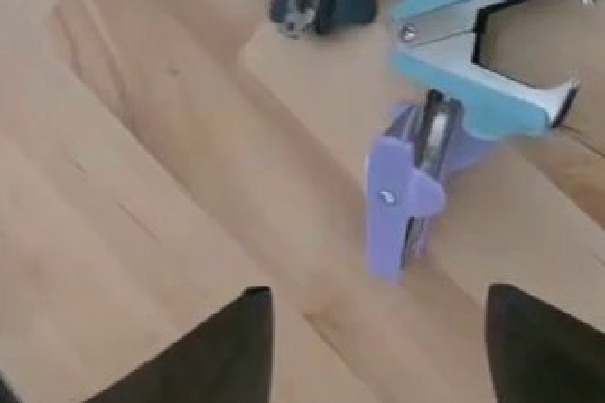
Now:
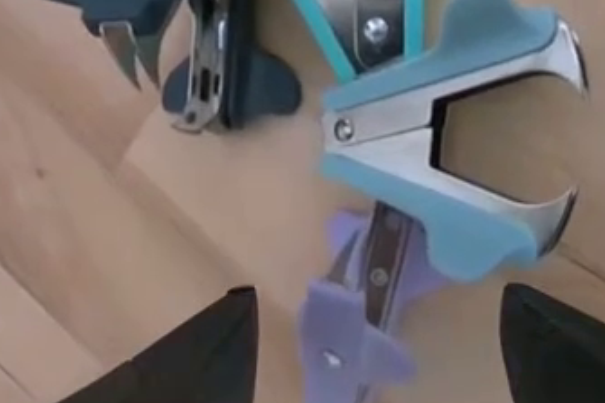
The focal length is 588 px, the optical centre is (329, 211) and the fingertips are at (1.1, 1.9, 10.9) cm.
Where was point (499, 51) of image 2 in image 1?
out of view
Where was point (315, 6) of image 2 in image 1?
out of view
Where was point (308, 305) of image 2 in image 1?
[372, 159]
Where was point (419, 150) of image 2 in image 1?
[464, 50]
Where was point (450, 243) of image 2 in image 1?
[481, 118]
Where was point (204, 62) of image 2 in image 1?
out of view
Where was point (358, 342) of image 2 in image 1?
[407, 181]
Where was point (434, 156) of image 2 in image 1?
[475, 54]
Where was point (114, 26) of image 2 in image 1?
out of view
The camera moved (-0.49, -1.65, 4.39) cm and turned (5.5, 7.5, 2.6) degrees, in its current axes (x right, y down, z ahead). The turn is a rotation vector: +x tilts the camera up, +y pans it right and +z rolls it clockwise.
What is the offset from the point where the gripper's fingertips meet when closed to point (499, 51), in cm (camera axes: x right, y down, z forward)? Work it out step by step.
In image 1: out of view, so can't triangulate
Depth ≈ 10.5 cm
Right of the camera = (x - centre x) · depth / focal length = (499 - 329) · 10.5 / 588 = 3.0 cm
Down from the camera = (y - centre y) · depth / focal length = (51 - 211) · 10.5 / 588 = -2.9 cm
From the fingertips = (right, down, depth) - fingertips = (3.0, -2.9, 10.5) - (1.1, 1.9, 10.9) = (1.9, -4.8, -0.4) cm
Is that point where the fingertips would close? no
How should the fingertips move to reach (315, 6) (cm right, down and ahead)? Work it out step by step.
In image 1: out of view, so can't triangulate
Depth ≈ 12.4 cm
Right of the camera = (x - centre x) · depth / focal length = (315 - 329) · 12.4 / 588 = -0.3 cm
Down from the camera = (y - centre y) · depth / focal length = (6 - 211) · 12.4 / 588 = -4.3 cm
From the fingertips = (right, down, depth) - fingertips = (-0.3, -4.3, 12.4) - (1.1, 1.9, 10.9) = (-1.4, -6.2, 1.5) cm
Is that point where the fingertips would close? no
